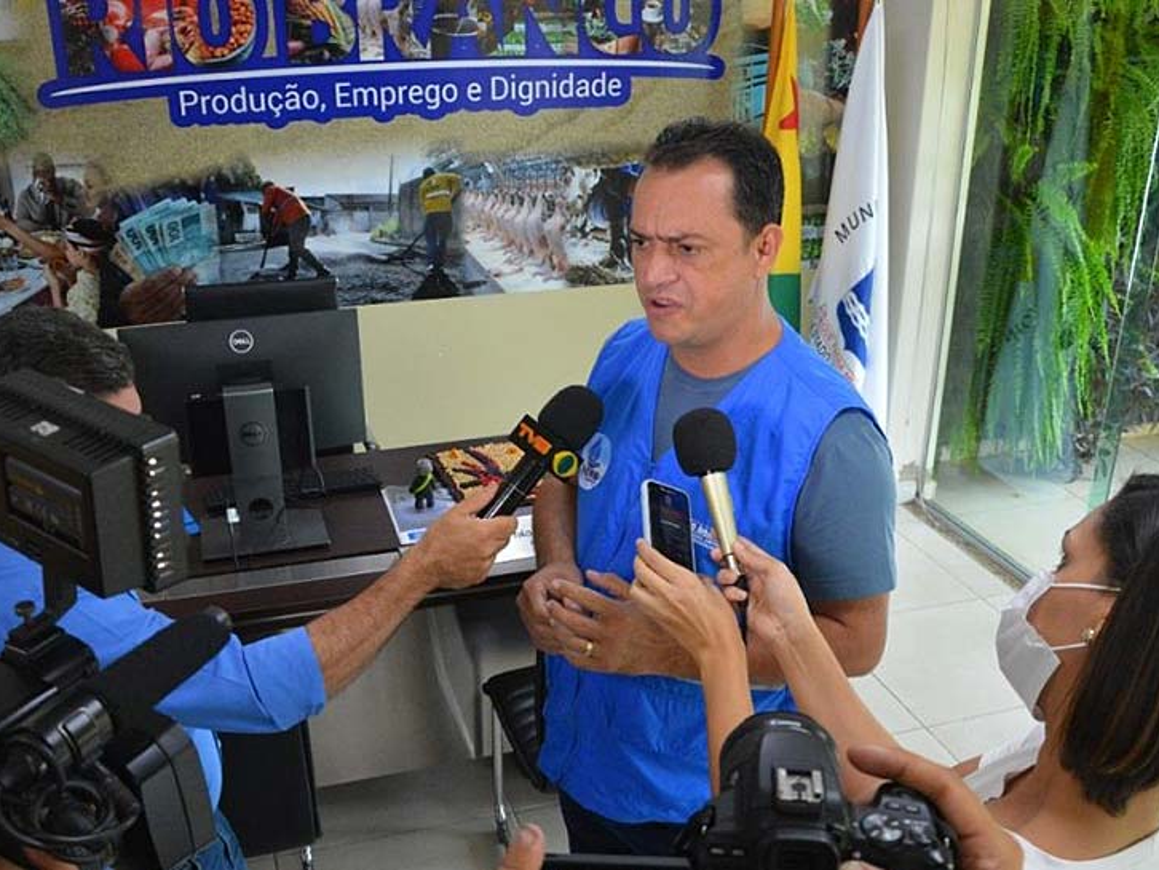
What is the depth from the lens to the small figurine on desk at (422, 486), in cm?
273.8
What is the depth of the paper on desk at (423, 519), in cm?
264.0
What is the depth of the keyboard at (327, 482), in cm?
279.7
